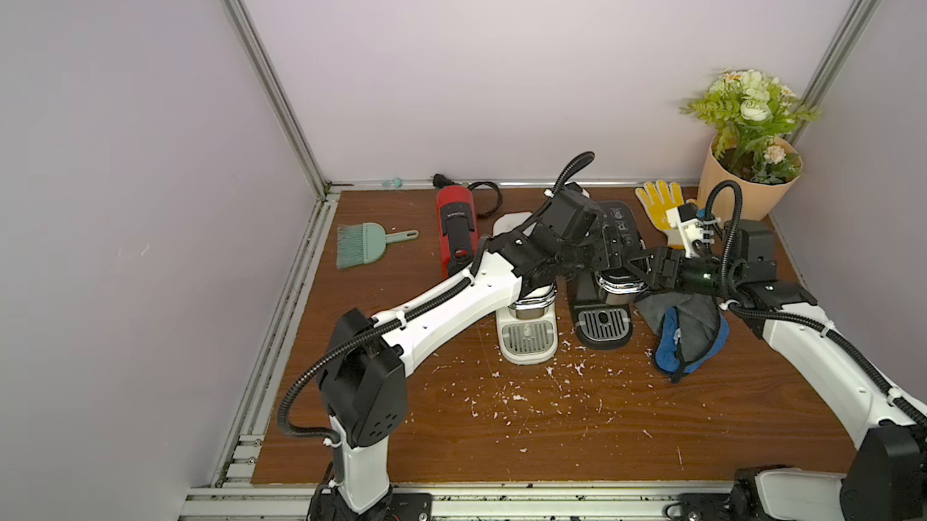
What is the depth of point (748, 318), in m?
0.610
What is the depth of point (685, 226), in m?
0.755
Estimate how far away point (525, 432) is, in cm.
83.5
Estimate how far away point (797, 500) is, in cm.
56.5
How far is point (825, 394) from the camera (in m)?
0.502
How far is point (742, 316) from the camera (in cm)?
61.0
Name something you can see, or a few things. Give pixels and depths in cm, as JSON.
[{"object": "white coffee machine", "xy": [526, 334], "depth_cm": 93.9}, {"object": "blue grey microfiber cloth", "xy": [690, 330], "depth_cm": 92.9}, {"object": "black coffee machine", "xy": [607, 288], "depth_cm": 77.0}, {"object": "black power cord", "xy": [438, 180], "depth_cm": 125.2}, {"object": "red coffee machine", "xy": [458, 213], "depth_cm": 91.3}, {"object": "potted artificial plant", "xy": [754, 149], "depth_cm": 105.8}]
